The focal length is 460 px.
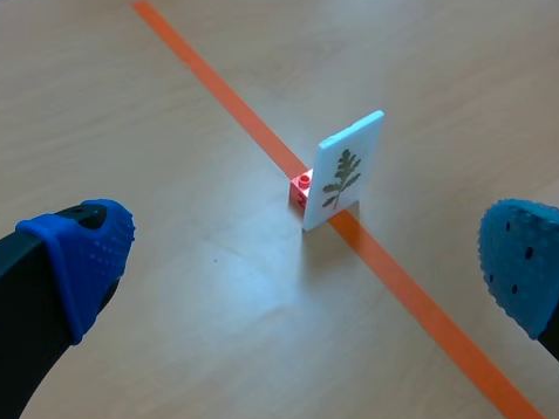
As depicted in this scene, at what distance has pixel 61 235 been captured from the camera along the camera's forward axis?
0.276 feet

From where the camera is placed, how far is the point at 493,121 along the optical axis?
43.9 centimetres

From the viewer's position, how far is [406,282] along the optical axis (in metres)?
0.334

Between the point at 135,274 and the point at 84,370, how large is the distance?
0.071 m

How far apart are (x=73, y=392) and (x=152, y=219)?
0.132 meters

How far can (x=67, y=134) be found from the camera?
1.322 ft

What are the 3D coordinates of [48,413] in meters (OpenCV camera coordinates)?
(-0.138, 0.123, 0.273)

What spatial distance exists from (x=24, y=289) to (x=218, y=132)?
0.344 meters

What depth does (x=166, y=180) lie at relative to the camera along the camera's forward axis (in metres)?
0.378

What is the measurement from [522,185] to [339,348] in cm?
21.9

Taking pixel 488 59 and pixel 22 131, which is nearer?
pixel 22 131

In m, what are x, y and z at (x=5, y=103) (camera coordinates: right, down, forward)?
(-0.257, -0.100, 0.422)

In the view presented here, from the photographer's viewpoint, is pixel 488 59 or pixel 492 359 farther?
pixel 488 59

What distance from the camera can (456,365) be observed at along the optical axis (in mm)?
301

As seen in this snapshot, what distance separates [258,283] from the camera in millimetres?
328

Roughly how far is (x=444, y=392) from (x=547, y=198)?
198mm

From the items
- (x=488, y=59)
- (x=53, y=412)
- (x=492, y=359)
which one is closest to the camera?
(x=53, y=412)

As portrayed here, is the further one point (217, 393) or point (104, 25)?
point (104, 25)

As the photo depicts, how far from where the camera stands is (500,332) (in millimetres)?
315

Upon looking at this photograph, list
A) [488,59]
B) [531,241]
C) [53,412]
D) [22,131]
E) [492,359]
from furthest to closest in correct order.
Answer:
[488,59], [22,131], [492,359], [53,412], [531,241]

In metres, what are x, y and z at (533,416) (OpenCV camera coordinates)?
(0.155, 0.127, 0.285)

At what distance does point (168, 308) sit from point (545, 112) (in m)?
0.396

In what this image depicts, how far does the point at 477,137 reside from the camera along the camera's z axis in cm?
42.5
